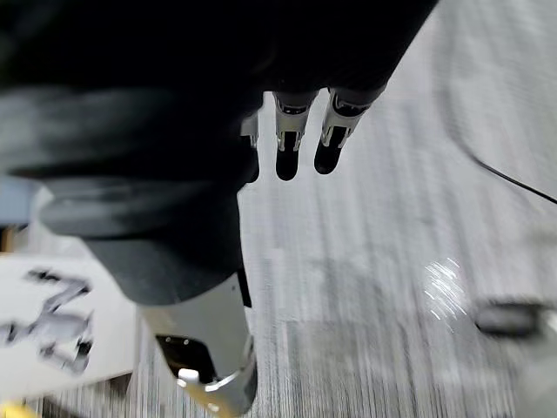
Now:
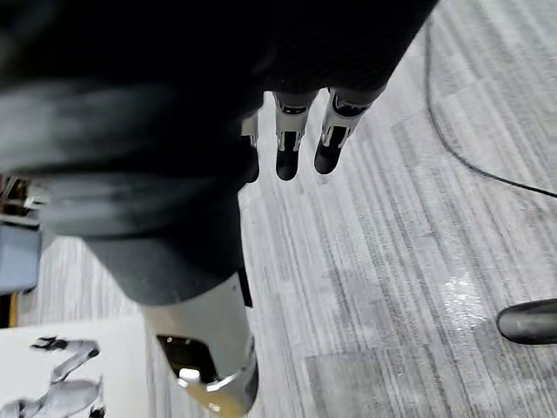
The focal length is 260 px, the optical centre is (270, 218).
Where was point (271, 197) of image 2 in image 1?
hidden
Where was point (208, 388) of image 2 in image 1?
on the gripper
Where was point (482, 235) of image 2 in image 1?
[478, 231]
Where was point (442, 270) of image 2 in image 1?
[432, 259]
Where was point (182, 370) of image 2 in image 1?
on the gripper
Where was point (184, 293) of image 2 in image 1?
on the gripper
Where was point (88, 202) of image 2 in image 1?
on the gripper
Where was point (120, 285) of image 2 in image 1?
on the gripper
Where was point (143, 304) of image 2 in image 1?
on the gripper
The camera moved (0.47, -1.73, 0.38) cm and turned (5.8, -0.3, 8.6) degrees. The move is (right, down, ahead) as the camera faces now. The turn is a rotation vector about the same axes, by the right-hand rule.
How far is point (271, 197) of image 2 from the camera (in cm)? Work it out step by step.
Match in image 1: hidden, so can't triangulate
Depth by eye ≈ 77.7 cm
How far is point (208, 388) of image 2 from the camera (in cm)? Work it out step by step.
Match in image 1: it moves with the camera, so can't triangulate
Depth by eye ≈ 7.8 cm
